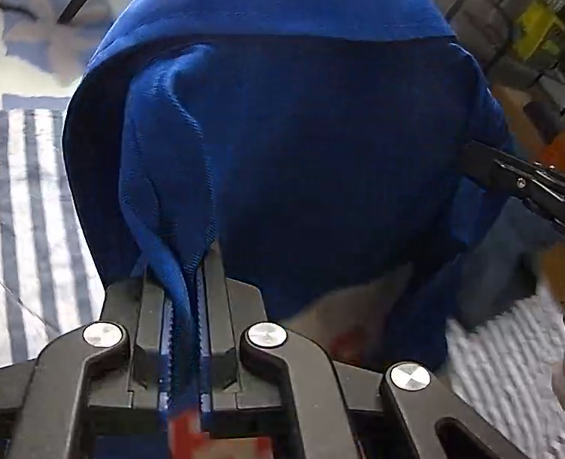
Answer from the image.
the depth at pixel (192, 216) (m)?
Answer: Pixel (192, 216) sits about 0.103 m away.
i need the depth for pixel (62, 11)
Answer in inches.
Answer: Depth: 15.3 in.
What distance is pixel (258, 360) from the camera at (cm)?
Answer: Its depth is about 8.0 cm.
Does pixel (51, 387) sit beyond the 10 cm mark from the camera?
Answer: No.
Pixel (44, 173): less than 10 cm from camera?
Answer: No.
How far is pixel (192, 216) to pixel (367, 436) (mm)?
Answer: About 60 mm, straight-line.
